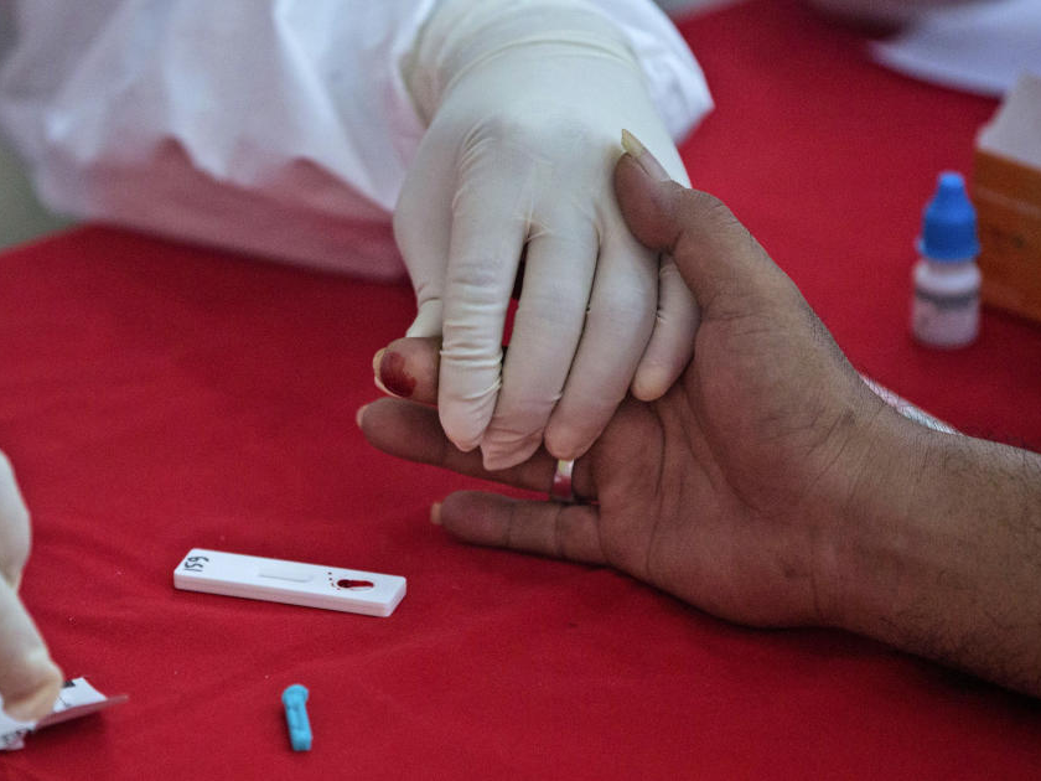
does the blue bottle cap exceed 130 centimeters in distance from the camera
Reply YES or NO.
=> NO
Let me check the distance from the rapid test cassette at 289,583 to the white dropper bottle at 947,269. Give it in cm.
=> The rapid test cassette at 289,583 and the white dropper bottle at 947,269 sit about 25.8 centimeters from each other.
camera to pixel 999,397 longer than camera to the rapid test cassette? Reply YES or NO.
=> YES
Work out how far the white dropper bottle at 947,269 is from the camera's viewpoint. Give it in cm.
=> The white dropper bottle at 947,269 sits 61.4 centimeters from the camera.
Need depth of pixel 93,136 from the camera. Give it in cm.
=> The camera depth at pixel 93,136 is 69.9 centimeters.
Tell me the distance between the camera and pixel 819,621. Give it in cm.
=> The distance between the lens and pixel 819,621 is 50.4 centimeters.
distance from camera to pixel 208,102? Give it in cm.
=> From the lens, pixel 208,102 is about 67.5 centimeters away.
